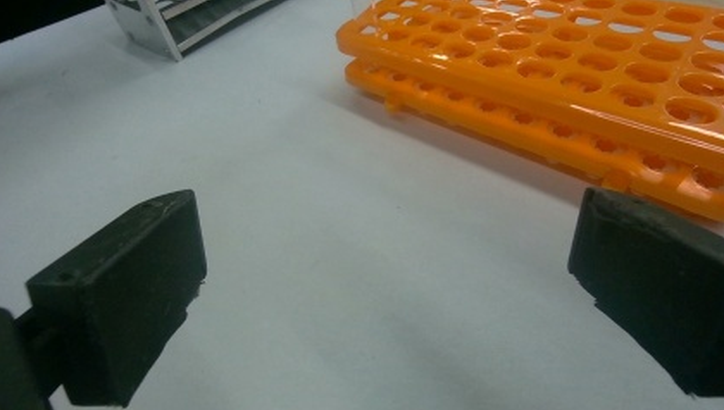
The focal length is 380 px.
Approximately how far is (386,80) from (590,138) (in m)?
0.127

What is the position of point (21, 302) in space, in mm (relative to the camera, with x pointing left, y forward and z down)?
(178, 194, 51)

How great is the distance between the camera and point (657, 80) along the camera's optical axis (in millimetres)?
183

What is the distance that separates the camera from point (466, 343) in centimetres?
15.6

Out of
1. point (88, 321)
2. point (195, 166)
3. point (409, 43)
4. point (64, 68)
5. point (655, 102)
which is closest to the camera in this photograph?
point (88, 321)

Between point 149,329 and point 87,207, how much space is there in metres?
0.218

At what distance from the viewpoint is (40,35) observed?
440mm

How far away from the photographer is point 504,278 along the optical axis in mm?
174

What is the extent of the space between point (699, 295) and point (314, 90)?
10.77 inches

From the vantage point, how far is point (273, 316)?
174 mm

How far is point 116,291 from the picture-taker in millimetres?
60

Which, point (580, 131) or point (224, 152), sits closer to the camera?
point (580, 131)

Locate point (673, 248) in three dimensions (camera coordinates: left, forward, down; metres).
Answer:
(-0.053, 0.064, 0.008)

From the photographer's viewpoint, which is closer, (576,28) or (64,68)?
(576,28)

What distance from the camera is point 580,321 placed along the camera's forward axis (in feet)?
0.516

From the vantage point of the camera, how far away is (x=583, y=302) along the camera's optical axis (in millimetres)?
162

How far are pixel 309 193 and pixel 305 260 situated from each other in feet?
0.154

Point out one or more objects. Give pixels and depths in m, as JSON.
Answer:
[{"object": "orange rack", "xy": [554, 76], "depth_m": 0.187}]
